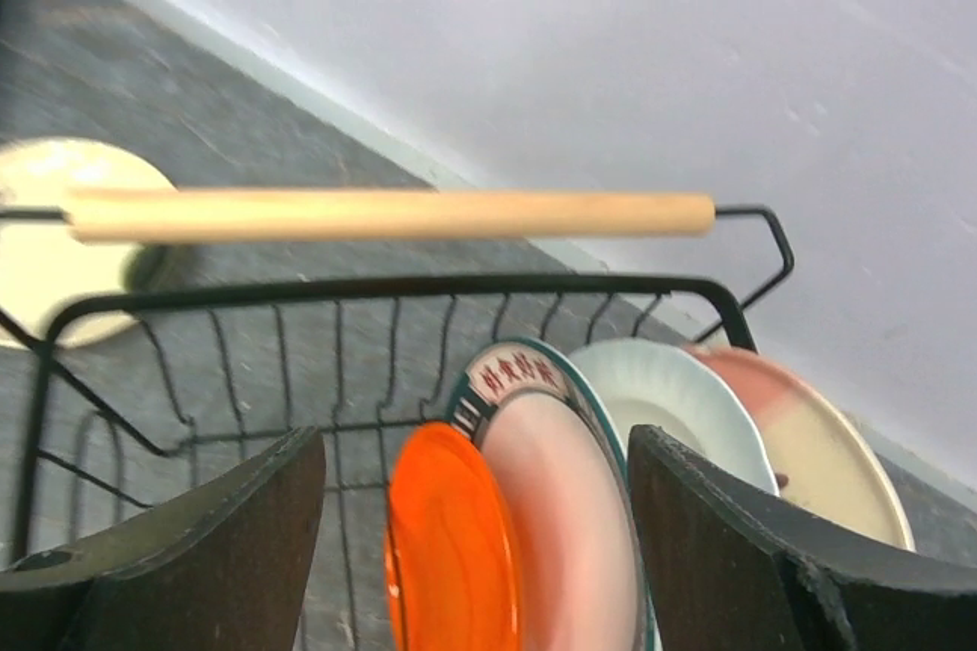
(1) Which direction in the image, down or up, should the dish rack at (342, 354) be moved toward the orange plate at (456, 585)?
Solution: down
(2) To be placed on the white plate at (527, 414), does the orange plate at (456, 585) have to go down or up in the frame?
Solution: up
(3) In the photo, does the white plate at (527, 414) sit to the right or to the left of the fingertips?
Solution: right
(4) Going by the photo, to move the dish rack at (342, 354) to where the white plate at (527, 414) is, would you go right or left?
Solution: right
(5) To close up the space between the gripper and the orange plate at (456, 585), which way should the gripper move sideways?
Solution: left
